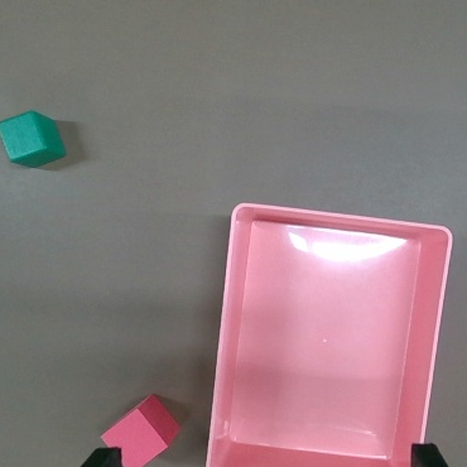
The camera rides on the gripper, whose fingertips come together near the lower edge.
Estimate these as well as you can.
How distant is the pink bin at (431, 337) from the gripper fingertips?
[A] 20.7 centimeters
[B] 41.4 centimeters
Answer: B
